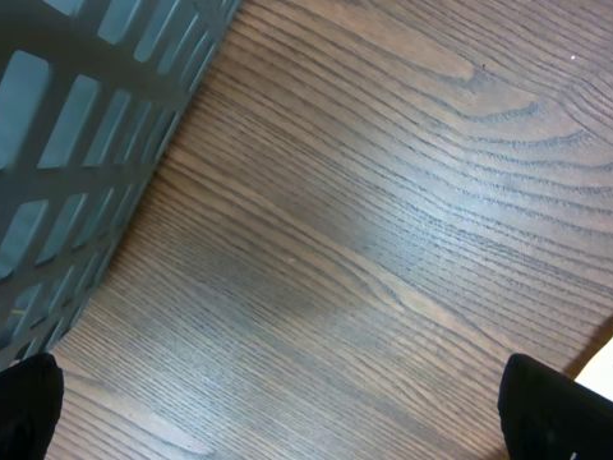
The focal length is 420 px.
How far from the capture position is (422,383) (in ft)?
0.850

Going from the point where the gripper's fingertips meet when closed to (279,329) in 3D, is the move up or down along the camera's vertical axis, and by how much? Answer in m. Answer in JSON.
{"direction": "down", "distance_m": 0.027}

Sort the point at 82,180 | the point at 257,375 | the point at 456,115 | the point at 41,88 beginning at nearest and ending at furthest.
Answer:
the point at 41,88 < the point at 82,180 < the point at 456,115 < the point at 257,375

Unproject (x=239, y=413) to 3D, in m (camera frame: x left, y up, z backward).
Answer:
(0.044, -0.119, -0.265)

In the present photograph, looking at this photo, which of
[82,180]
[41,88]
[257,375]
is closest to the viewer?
[41,88]

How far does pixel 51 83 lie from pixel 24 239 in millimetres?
52

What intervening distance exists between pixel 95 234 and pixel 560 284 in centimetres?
25.4

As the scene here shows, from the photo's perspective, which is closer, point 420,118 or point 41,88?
point 41,88

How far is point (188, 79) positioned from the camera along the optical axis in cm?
20.4

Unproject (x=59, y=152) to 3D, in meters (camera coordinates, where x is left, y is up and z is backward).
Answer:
(0.070, 0.022, -0.112)

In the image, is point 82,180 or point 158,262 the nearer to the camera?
point 82,180

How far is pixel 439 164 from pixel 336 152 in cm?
5.9

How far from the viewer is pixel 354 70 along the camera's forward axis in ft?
0.777

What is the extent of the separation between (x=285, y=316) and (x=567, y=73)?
0.209 m

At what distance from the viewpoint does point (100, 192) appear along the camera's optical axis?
0.160 metres

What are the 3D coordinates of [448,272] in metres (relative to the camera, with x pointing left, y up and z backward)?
(-0.083, -0.025, -0.250)

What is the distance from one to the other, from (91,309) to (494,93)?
276 mm

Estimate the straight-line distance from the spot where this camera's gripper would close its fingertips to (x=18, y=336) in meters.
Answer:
0.118

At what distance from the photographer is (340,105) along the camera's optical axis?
0.785 ft

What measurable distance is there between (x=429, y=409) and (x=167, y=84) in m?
0.237

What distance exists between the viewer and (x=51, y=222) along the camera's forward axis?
129 mm

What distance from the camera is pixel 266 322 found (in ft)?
0.842

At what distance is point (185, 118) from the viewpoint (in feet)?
0.796

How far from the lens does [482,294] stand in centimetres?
25.1

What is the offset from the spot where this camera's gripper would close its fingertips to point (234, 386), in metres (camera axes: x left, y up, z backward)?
(0.039, -0.067, -0.168)

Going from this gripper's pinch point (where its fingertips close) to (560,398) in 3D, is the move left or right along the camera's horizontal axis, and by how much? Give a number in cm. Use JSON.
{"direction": "right", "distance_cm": 5.3}

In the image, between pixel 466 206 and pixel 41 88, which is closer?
pixel 41 88
